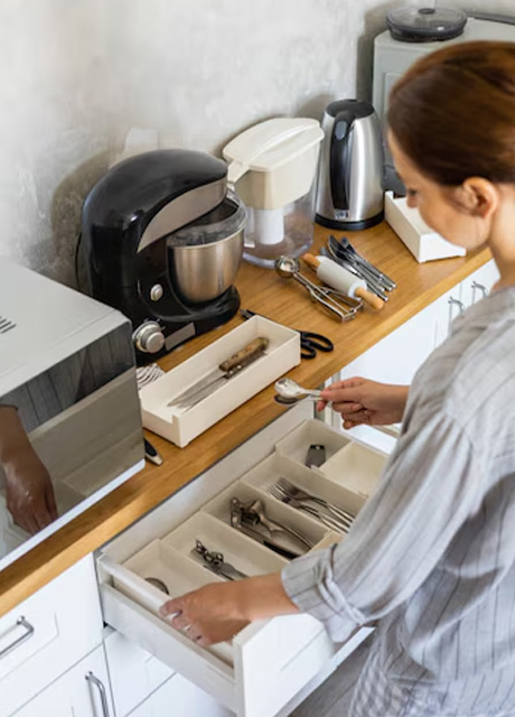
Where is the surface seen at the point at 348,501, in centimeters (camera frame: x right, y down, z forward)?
(13, 21, 143)

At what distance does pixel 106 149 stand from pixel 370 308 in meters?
0.52

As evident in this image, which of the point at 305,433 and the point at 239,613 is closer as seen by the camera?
the point at 239,613

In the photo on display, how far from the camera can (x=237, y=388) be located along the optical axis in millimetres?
1442

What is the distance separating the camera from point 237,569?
4.53 ft

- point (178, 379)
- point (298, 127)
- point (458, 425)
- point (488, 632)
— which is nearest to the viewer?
point (458, 425)

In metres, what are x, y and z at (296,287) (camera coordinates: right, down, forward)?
(0.07, -0.13, 1.76)

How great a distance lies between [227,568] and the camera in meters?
1.36

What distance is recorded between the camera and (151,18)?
1638 mm

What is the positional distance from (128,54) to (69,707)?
1027mm

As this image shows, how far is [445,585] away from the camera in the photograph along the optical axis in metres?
1.05

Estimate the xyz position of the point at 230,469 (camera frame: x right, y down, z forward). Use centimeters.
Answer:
(-4, 17, 148)

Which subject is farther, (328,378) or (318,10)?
(318,10)

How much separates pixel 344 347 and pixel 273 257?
33 centimetres

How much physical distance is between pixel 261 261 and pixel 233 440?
52cm

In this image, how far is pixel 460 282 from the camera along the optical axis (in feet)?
6.26

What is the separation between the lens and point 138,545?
4.60 feet

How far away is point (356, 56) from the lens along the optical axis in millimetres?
2105

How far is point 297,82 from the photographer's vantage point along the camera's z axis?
198 cm

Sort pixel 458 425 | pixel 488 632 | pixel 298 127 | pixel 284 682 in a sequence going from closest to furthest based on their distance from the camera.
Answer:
pixel 458 425 < pixel 488 632 < pixel 284 682 < pixel 298 127

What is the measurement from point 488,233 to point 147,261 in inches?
27.6

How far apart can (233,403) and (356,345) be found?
0.26 metres

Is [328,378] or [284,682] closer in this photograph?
[284,682]
